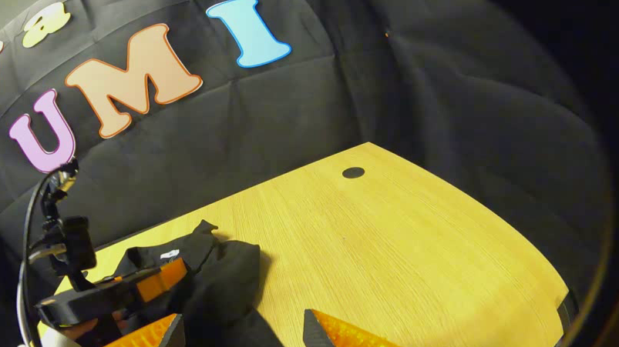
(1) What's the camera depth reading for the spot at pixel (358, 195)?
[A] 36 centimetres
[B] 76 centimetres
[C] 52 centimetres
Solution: C
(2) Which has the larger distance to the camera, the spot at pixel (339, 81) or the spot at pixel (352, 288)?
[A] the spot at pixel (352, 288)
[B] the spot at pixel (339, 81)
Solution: B
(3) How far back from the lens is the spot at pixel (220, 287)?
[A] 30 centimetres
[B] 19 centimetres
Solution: A
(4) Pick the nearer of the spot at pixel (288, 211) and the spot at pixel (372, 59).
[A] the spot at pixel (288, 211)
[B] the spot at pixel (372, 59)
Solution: A
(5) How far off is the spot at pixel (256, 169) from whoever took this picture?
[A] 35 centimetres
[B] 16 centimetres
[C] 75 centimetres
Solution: C
